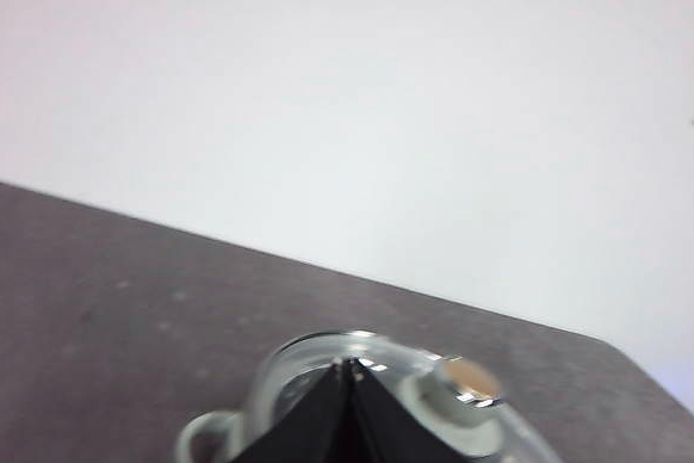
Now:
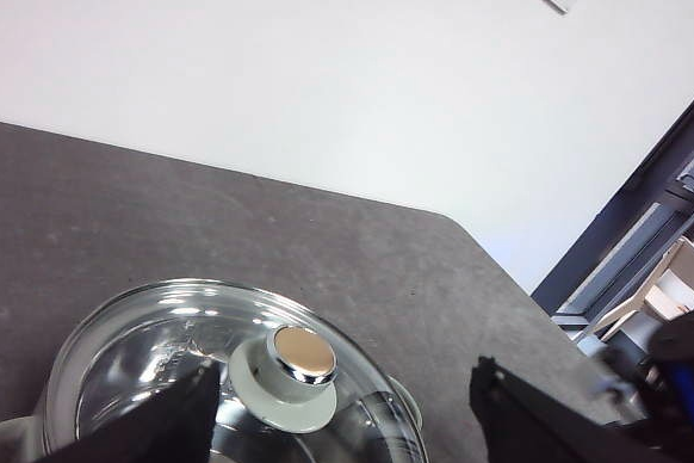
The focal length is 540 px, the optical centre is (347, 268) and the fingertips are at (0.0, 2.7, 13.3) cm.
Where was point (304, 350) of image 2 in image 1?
[470, 379]
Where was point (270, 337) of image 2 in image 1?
[436, 365]
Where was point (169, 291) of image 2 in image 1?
[344, 342]
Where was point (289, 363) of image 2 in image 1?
[456, 387]
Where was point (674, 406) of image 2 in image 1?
out of view
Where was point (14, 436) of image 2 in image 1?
[222, 427]
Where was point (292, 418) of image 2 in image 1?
[460, 441]
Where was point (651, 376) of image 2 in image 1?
out of view
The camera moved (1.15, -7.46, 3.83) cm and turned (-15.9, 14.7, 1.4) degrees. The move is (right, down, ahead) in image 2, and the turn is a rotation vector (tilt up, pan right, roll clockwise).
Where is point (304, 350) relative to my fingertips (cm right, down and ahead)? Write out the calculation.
Match in image 1: (470, 379)
Lens distortion: small
Corrected for the turn = (470, 379) rotated by (15.9, -14.7, -1.4) degrees = (328, 225)
Parallax in y = 225 - 350 = -125 px
Pixels from centre = 225 - 268 = -43 px
Depth = (focal length * move down - pixels from centre * move ahead) / parallax = (540 * (-7.46) - (-43) * 3.83) / (-125) = (-4028.4 - (-164.69)) / (-125) = -3863.71 / (-125) = 30.9 cm
Right of the camera = (x - centre x) * depth / focal length = (304 - 347) * 30.9 / 540 = -2.5 cm
Down from the camera = (y - centre y) * depth / focal length = (350 - 268) * 30.9 / 540 = 4.7 cm
From the fingertips = (right, down, depth) - fingertips = (-2.5, 4.7, 30.9) - (0.0, 2.7, 13.3) = (-2.5, 2.0, 17.6) cm
If I closed now, would that point be between the fingertips? no
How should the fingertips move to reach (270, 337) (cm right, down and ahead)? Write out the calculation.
Match in image 1: (436, 365)
Lens distortion: small
Corrected for the turn = (436, 365) rotated by (15.9, -14.7, -1.4) degrees = (296, 212)
Parallax in y = 212 - 337 = -125 px
Pixels from centre = 212 - 268 = -56 px
Depth = (focal length * move down - pixels from centre * move ahead) / parallax = (540 * (-7.46) - (-56) * 3.83) / (-125) = (-4028.4 - (-214.48)) / (-125) = -3813.92 / (-125) = 30.5 cm
Right of the camera = (x - centre x) * depth / focal length = (270 - 347) * 30.5 / 540 = -4.3 cm
Down from the camera = (y - centre y) * depth / focal length = (337 - 268) * 30.5 / 540 = 3.9 cm
From the fingertips = (right, down, depth) - fingertips = (-4.3, 3.9, 30.5) - (0.0, 2.7, 13.3) = (-4.3, 1.2, 17.2) cm
If I closed now, would that point be between the fingertips? no
